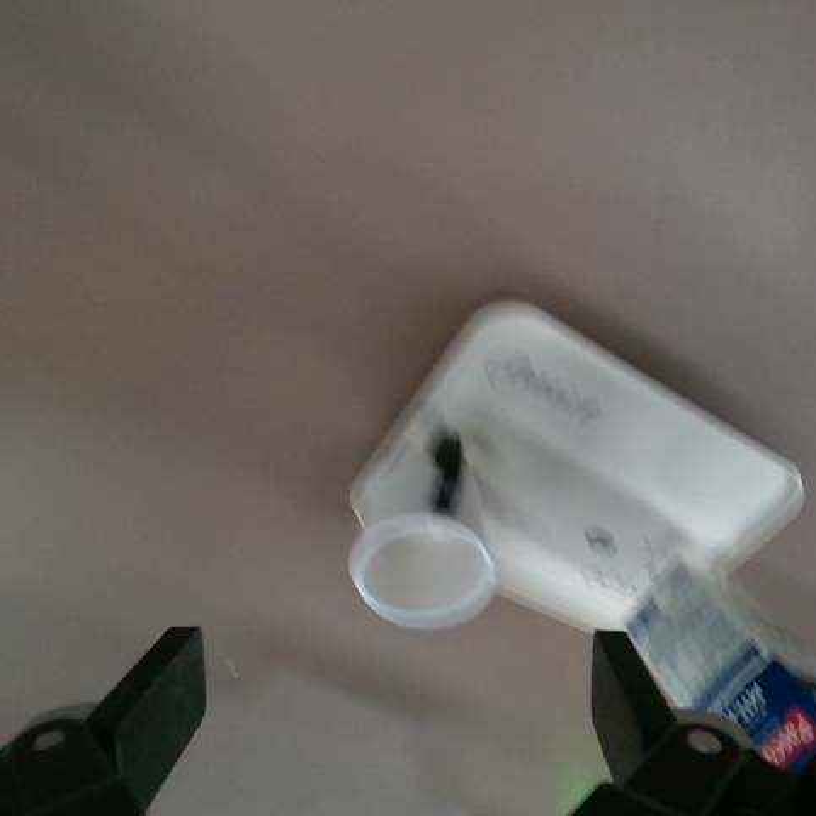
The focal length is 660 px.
- TCP to the cup near 422,572 along tool axis: 29 cm
- the tray near 640,461 depth from viewpoint: 50 cm
- the tray near 640,461 sideways correction: 16 cm to the right
